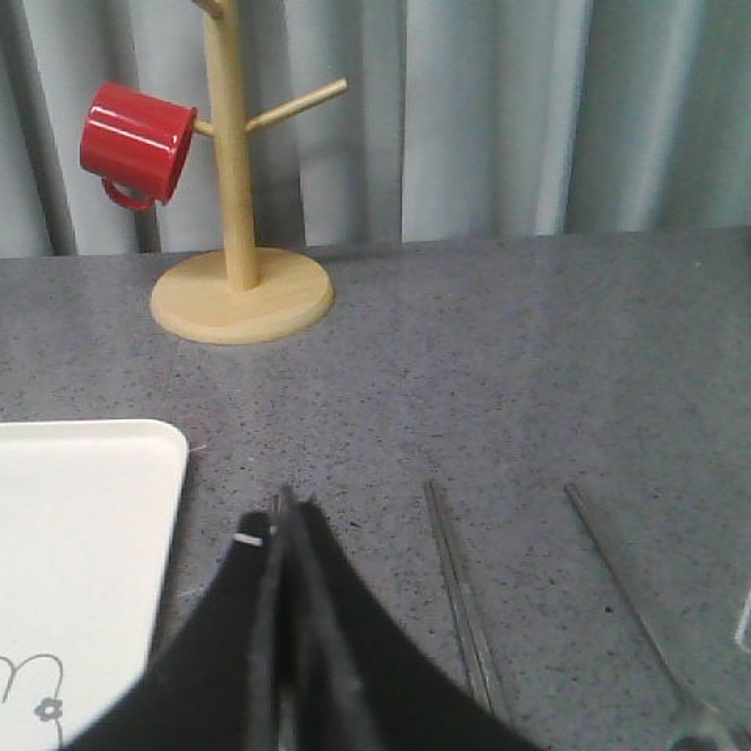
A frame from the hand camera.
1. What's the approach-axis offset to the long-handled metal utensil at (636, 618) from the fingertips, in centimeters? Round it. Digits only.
19
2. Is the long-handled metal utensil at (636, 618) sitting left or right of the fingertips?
right
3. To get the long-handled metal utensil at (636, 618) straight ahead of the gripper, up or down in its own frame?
down
